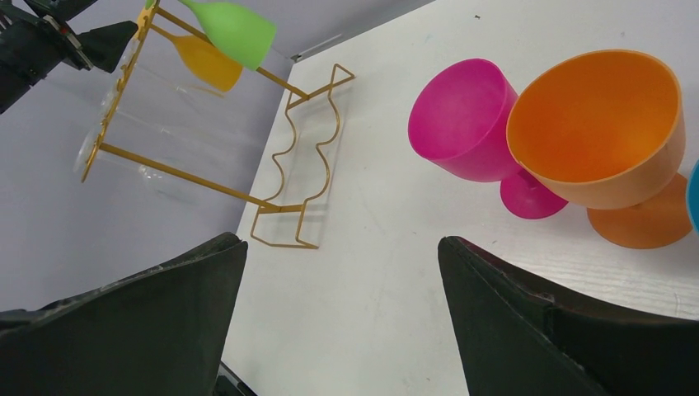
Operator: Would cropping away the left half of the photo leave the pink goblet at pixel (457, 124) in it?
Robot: yes
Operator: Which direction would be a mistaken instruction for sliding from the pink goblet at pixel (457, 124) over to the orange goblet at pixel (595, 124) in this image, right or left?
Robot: left
